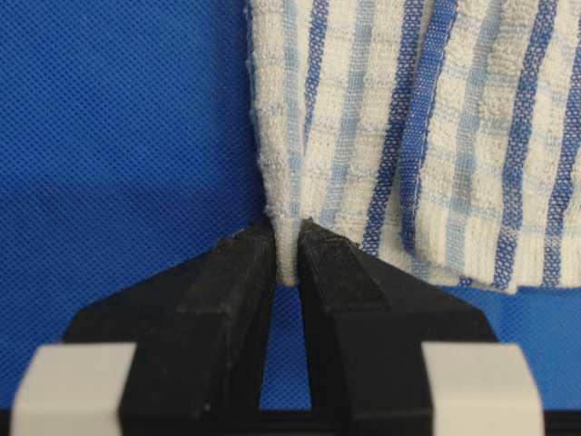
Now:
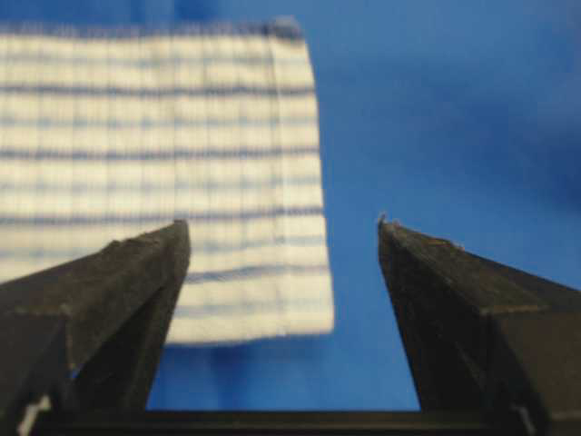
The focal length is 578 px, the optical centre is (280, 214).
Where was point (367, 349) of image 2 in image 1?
out of view
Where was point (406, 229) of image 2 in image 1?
on the gripper
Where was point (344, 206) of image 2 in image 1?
out of view
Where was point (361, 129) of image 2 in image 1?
out of view
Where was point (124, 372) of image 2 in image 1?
on the gripper
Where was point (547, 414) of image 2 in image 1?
on the gripper
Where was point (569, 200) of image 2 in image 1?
out of view
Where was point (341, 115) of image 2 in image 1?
out of view
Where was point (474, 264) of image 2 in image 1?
on the gripper
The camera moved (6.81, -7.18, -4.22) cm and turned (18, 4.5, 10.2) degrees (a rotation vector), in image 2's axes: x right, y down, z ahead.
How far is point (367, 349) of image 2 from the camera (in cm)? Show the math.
Match in image 1: out of view, so can't triangulate
Depth ≈ 20.8 cm
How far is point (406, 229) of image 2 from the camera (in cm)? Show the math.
Match in image 1: it moves with the camera, so can't triangulate
Depth ≈ 14.9 cm
